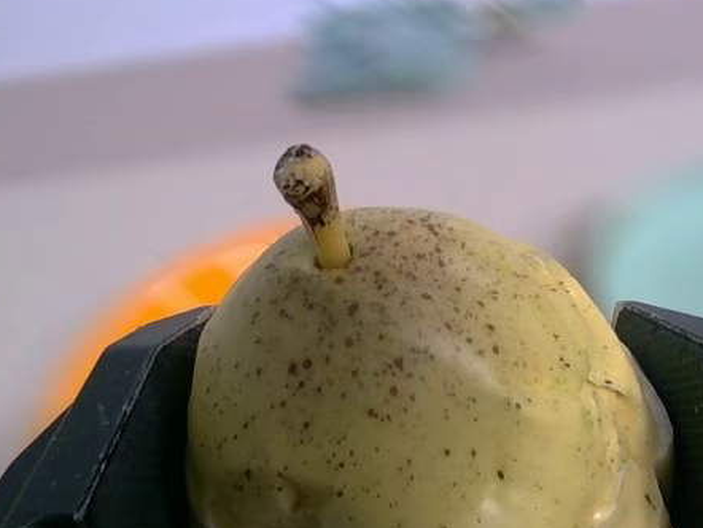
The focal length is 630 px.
Prompt: Range to the point at (590, 272)?
Response: 26.4cm

Prompt: How far from the camera would you say the pale yellow pear at (422, 428) is?
Response: 6.1cm

Prompt: Now find how far the point at (449, 301) is from the pale yellow pear at (422, 428).
Response: 1.4cm

Prompt: Give the depth of the point at (449, 301) relative to the camera.
Response: 6.8cm

Prompt: What's the distance to the point at (465, 53) from the camera position?
Response: 44.1cm

Prompt: how far away is the point at (636, 428) from the camera in this shot
Response: 7.1cm

